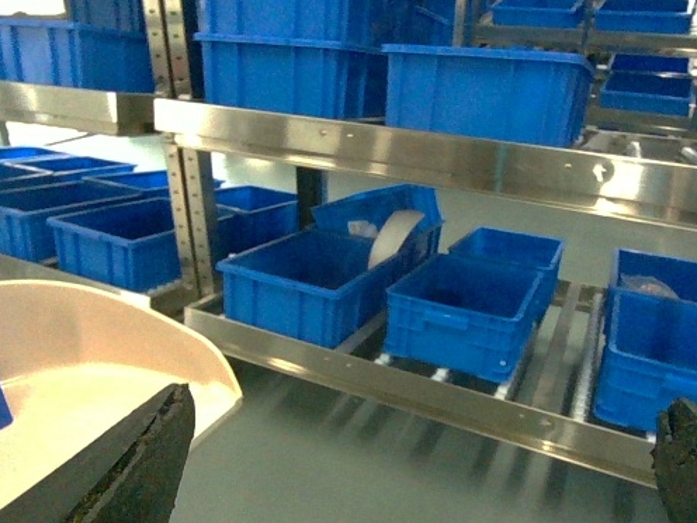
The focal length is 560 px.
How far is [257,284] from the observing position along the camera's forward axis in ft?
4.72

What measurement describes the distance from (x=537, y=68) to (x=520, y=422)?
0.68 m

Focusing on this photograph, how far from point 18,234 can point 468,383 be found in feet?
4.96

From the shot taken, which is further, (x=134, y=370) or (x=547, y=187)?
(x=547, y=187)

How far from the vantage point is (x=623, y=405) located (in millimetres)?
1082

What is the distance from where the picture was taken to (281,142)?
1.14m

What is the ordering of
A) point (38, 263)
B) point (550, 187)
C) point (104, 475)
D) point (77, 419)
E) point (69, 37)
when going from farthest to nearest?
point (38, 263) > point (69, 37) > point (550, 187) > point (77, 419) > point (104, 475)

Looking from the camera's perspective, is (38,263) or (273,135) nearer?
(273,135)

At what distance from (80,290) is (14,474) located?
0.353ft

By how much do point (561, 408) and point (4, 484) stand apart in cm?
108.6

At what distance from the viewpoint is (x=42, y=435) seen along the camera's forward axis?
11.74 inches

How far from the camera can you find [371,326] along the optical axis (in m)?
1.46

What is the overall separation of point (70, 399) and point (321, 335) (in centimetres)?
106.2

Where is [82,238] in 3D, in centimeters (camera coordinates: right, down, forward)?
(-80.2, -6.9, 172.5)

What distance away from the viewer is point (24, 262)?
6.103 feet

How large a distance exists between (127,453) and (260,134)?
1.13 meters

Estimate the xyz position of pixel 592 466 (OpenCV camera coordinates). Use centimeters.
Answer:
(48.5, 40.7, 107.1)

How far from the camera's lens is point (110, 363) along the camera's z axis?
34.4 centimetres

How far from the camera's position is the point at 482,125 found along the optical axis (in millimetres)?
1003

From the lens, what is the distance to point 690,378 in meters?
1.03

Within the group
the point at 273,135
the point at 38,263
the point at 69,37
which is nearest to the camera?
the point at 273,135

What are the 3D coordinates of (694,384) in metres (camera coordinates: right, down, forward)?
(0.668, 0.237, 1.033)
